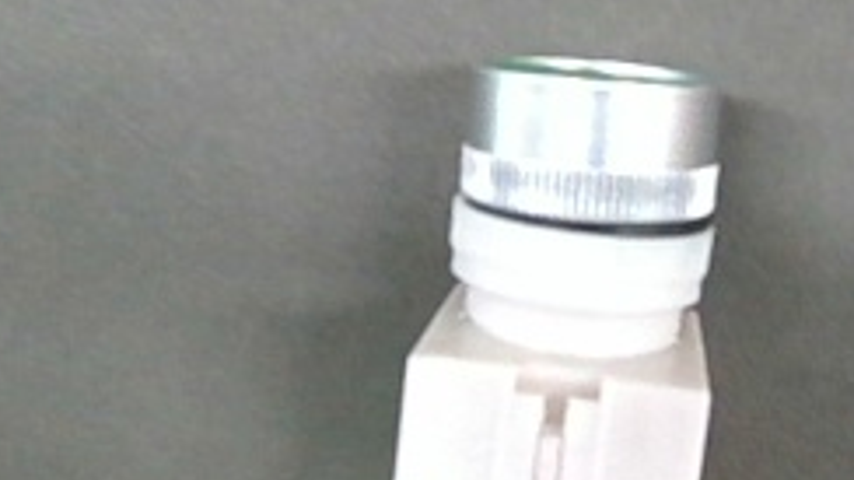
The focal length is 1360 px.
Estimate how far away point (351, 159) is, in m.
0.164
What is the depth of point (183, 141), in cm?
16.3
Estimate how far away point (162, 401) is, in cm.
16.8
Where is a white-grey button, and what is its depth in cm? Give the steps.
Pixel: (558, 397)
Opposite edges: (408, 361), (710, 397)
Apparent size = √((710 − 408)² + (397 − 361)²) = 304 px
Real size ≈ 3.0 cm
Depth = focal length × real size / apparent size = 1360 × 3.0 / 304 = 13.4 cm
